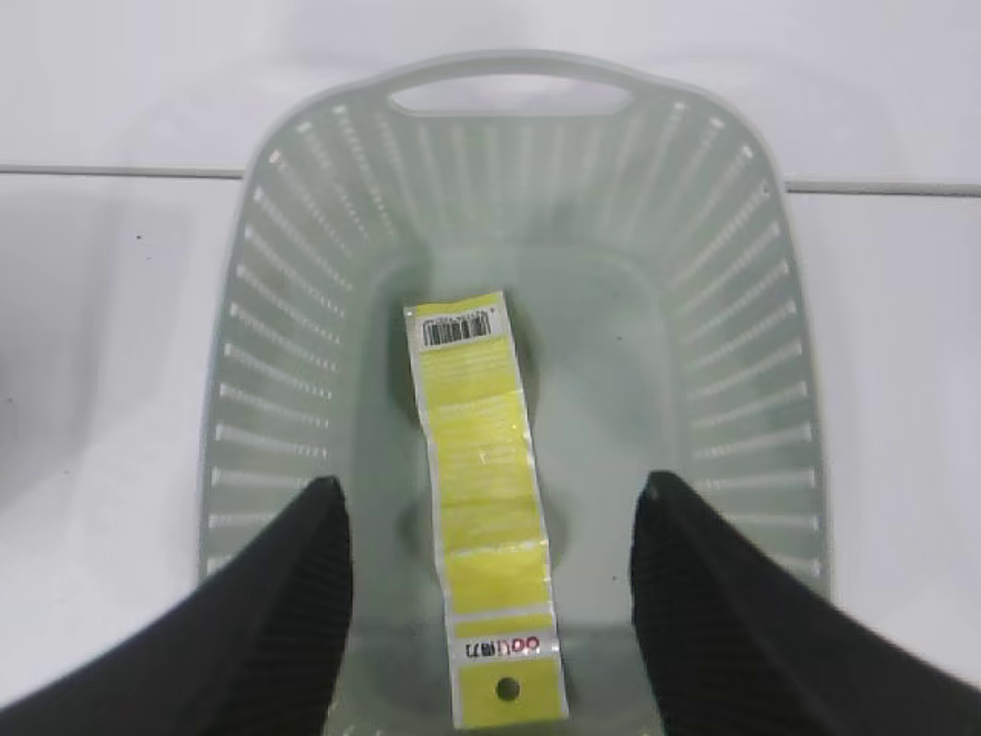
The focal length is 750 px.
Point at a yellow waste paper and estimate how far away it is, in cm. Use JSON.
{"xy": [488, 525], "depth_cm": 25.9}
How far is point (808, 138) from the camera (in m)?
0.30
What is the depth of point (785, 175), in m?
0.30
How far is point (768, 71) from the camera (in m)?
0.30
